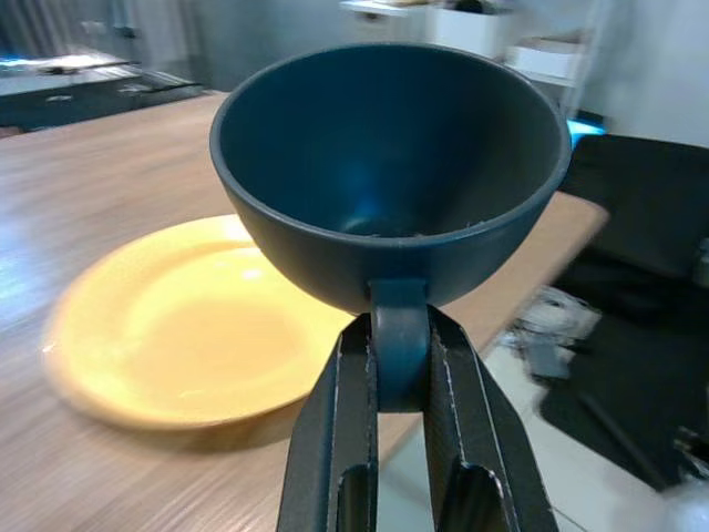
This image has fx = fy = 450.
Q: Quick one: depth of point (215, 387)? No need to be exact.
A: 24 cm
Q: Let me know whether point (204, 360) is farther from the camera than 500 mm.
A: No
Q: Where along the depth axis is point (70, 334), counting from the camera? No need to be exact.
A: 26 cm
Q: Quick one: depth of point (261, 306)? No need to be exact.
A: 30 cm
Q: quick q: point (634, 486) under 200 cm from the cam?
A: Yes
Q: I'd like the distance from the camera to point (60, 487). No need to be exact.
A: 21 cm
